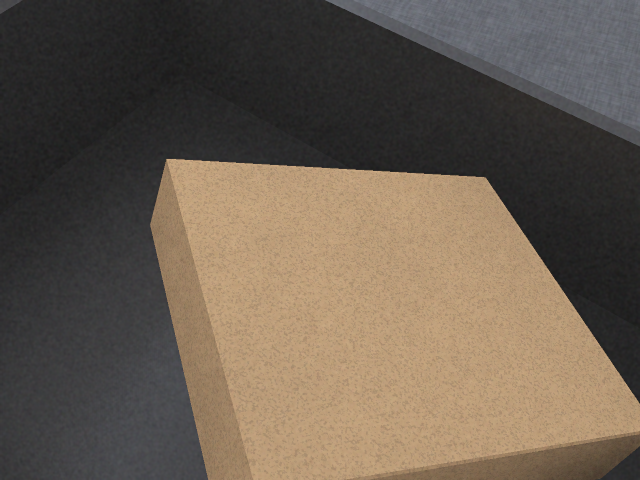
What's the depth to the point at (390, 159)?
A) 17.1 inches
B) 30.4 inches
A)
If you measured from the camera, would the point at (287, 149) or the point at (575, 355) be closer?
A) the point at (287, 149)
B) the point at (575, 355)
B)
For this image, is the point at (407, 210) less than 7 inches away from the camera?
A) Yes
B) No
B)
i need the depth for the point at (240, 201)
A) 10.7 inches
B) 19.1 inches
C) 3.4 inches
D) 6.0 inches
A)
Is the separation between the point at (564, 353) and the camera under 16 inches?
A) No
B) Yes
B)
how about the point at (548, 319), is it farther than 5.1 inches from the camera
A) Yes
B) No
A)
